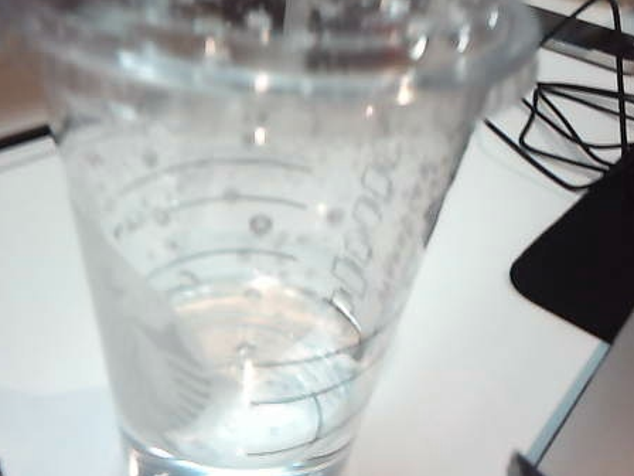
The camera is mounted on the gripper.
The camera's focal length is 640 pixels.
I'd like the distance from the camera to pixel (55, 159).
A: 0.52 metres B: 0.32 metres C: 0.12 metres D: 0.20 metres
B
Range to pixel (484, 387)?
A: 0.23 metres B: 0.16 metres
A
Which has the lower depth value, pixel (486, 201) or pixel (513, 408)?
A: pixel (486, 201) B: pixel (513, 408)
B
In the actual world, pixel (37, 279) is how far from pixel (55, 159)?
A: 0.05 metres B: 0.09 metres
B
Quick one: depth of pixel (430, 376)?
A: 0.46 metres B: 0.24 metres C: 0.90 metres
B
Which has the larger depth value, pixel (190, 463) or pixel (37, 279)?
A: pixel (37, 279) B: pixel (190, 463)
A
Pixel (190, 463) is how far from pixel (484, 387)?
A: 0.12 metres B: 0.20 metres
A
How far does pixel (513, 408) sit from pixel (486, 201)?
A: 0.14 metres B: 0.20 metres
A
